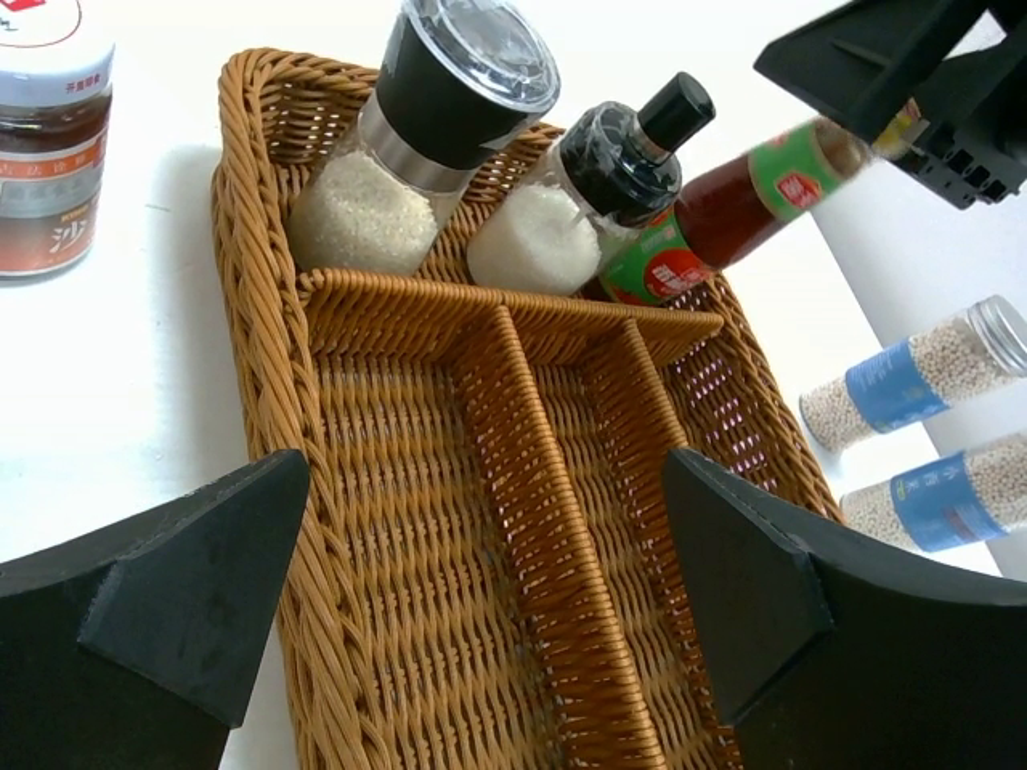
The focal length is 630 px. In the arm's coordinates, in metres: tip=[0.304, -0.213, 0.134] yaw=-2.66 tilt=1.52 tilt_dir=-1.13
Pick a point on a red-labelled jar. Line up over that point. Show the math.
Red-labelled jar: at (55, 48)
Going straight down, the gripper lands at: (316, 593)
Gap right in the picture ≈ -0.125 m
Gap up in the picture ≈ 0.105 m
Picture right, in the arm's axes = (cos(yaw), sin(yaw)) = (cos(-2.66), sin(-2.66)) = (-0.886, -0.463)
Picture up, in the arm's axes = (-sin(yaw), cos(yaw)) = (0.463, -0.886)
Move = gap right · picture right + gap up · picture up = -0.125 · (-0.886, -0.463) + 0.105 · (0.463, -0.886) = (0.159, -0.035) m
New position = tip + move = (0.304, -0.213) + (0.159, -0.035) = (0.463, -0.248) m
Length of the move = √(0.159² + (-0.035)²) = 0.163 m
Lined up before the move (within 0.02 m)? 0.163 ≥ 0.02, so no
